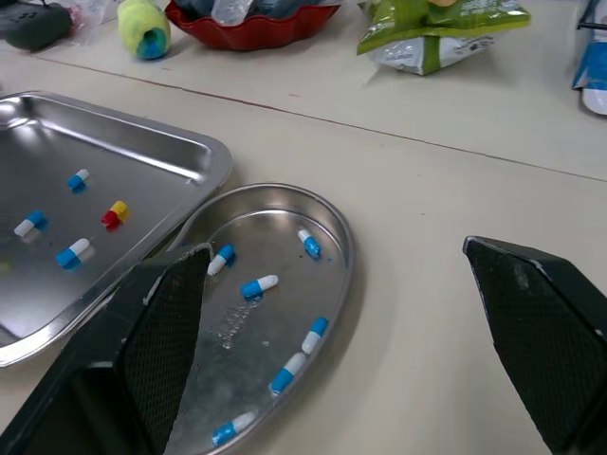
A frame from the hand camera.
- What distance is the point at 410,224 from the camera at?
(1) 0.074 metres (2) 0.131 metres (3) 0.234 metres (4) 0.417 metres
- 3
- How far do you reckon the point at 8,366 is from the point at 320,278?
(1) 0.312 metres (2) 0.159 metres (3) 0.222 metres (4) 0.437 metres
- 2
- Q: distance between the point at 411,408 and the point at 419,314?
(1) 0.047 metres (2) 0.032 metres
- 1
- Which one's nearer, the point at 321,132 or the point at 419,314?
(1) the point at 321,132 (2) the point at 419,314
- 2
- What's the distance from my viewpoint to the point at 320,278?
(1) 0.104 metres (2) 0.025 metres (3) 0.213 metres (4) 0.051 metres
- 3
